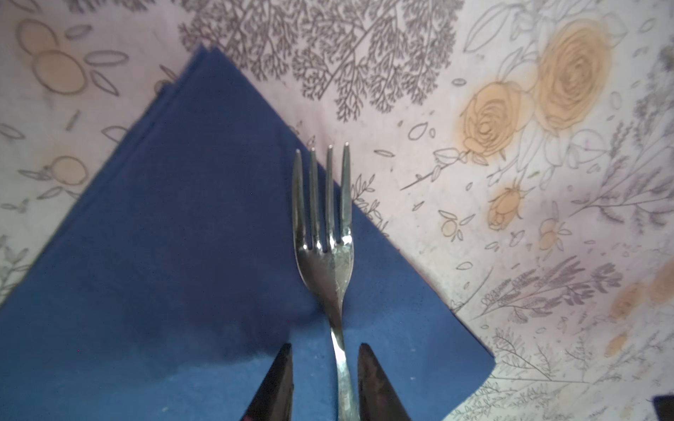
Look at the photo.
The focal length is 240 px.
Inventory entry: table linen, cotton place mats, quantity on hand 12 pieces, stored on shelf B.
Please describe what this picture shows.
A silver fork lies on a dark blue, napkin-like sheet over a pale surface printed with flowers and leaves, with dark gripper tips visible at the bottom edge.

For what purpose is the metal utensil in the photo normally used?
Picking up and eating food

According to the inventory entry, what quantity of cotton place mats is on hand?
12 pieces

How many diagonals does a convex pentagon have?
Five

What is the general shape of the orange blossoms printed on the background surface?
Roughly round

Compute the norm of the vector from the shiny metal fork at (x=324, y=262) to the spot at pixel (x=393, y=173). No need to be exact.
4 centimetres.

